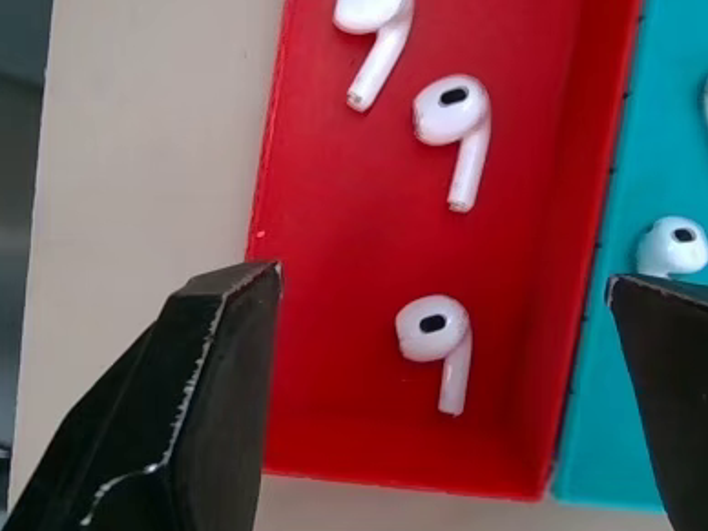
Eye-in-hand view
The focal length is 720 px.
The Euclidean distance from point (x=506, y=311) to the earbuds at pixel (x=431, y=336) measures 0.9 inches.
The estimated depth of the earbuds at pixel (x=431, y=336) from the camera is 6.9 inches.
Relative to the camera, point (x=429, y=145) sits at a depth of 7.1 inches.
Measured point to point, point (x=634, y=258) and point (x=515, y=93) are 2.1 inches apart.
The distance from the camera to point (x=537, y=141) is 7.2 inches.
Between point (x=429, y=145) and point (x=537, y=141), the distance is 1.1 inches.
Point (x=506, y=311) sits 7.3 inches from the camera.
